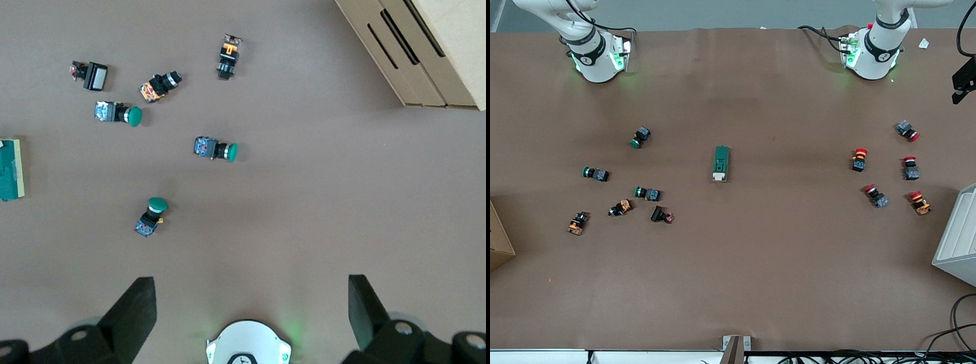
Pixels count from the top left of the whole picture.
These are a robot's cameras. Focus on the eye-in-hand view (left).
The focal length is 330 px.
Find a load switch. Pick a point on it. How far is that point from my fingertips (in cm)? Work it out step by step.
Where the fingertips would meet: pixel (252, 281), depth ≈ 16.4 cm
Load switch: pixel (9, 169), depth ≈ 64.9 cm
Ahead = object depth - fingertip depth = 64.9 - 16.4 = 48.5 cm
Right of the fingertips ≈ -51.5 cm
Down from the fingertips ≈ -4.5 cm
Distance = √(ahead² + right² + down²) = √(48.5² + (-51.5)² + (-4.5)²) = 70.9 cm
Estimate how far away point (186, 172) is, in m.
0.67
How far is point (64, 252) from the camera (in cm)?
71.4
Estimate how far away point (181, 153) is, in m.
0.66
